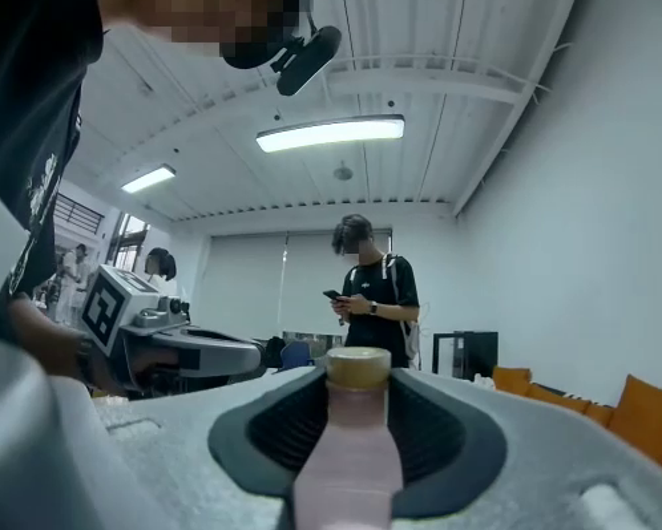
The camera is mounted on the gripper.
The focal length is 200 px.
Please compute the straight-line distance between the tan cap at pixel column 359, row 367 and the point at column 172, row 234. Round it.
It comes to 564 centimetres.
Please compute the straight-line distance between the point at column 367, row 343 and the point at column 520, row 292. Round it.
It comes to 161 centimetres.
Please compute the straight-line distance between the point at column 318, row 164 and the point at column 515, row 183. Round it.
It comes to 226 centimetres.
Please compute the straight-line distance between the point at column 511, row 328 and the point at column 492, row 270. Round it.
It comes to 74 centimetres.
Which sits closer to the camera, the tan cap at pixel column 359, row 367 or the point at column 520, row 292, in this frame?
The tan cap at pixel column 359, row 367, by the look of it.
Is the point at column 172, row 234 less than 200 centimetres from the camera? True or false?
False
